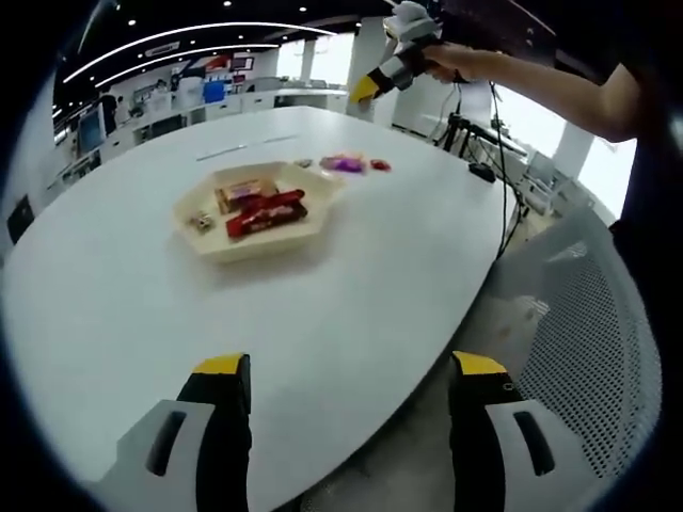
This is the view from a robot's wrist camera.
What's the length of the vector from the spot at pixel (x=203, y=197) to the spot at pixel (x=338, y=412)? Answer in centimetres. Number only.
29.5

Looking at this photo, what's the depth of the spot at pixel (x=254, y=76)? Answer in centimetres. Number only.
344.7

Guess how far the spot at pixel (x=327, y=154) is from the lens. Answer in centimetres. Number only.
45.1

i need the depth for the spot at pixel (x=203, y=197)
Answer in centimetres. Number only.
25.5

